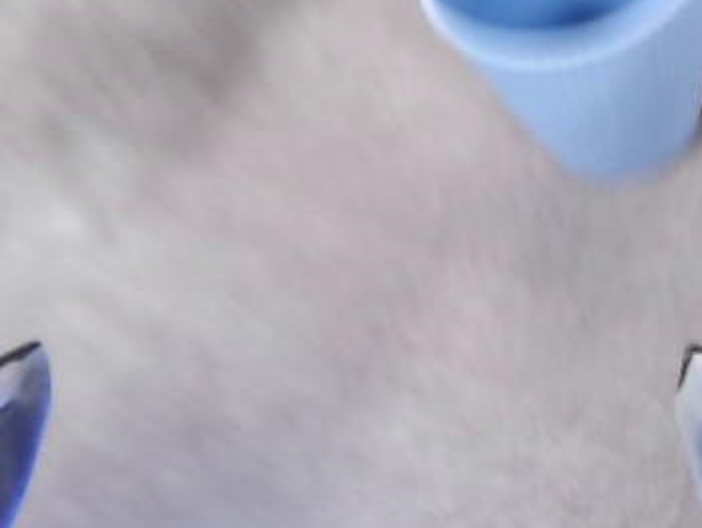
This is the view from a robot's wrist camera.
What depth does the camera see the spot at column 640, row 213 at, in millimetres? 304
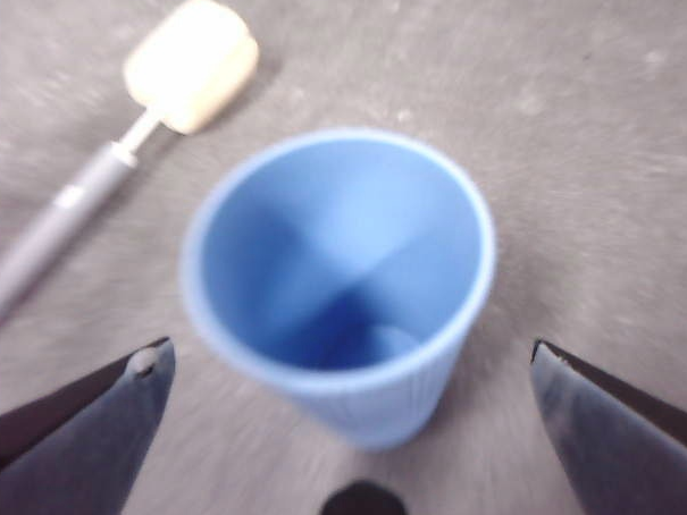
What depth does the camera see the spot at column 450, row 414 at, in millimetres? 211
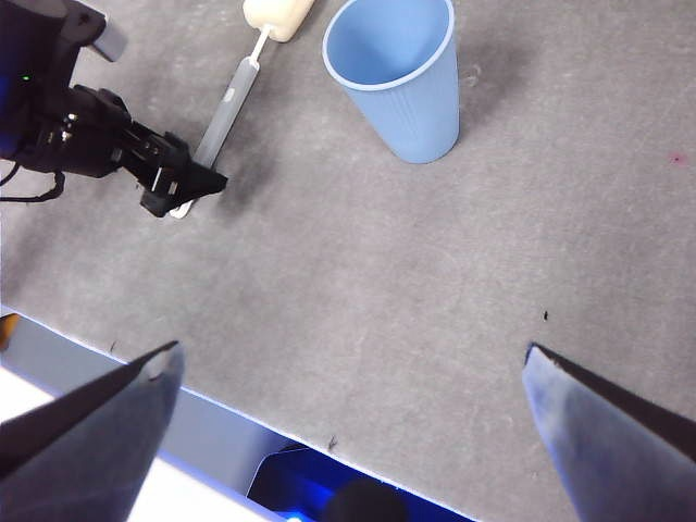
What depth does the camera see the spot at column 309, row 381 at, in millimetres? 349
